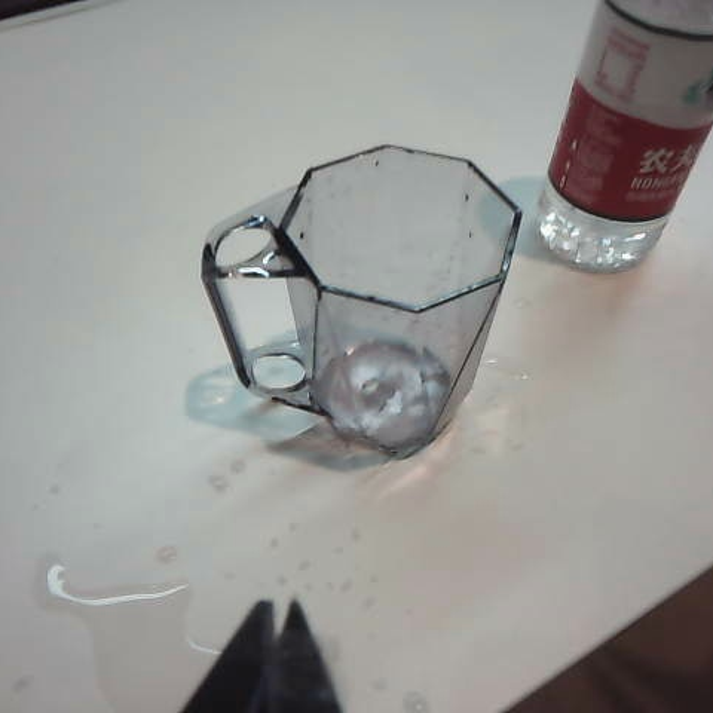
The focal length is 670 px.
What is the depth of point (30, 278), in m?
0.35
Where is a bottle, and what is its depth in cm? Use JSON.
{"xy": [643, 134], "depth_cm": 29.1}
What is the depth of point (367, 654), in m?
0.24
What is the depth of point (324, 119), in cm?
44.1
